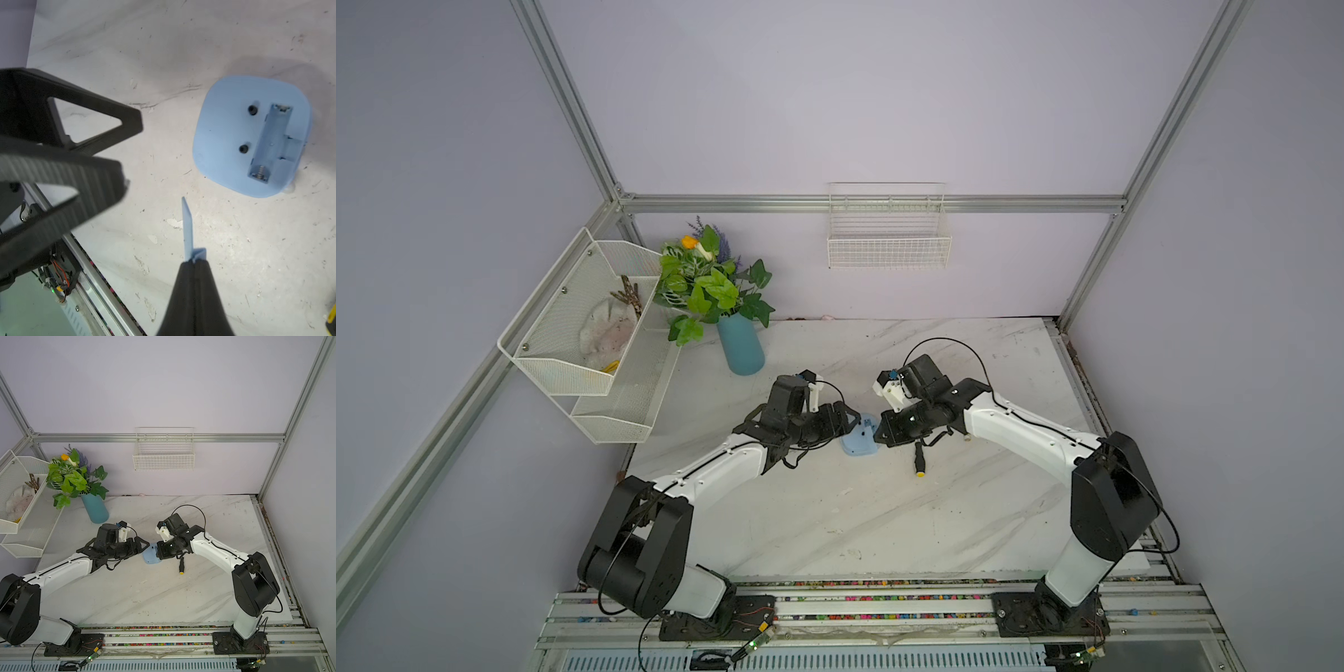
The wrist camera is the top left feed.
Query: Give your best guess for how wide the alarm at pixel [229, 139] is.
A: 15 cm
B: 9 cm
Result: B
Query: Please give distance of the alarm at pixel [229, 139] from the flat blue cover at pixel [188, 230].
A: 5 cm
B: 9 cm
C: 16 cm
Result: B
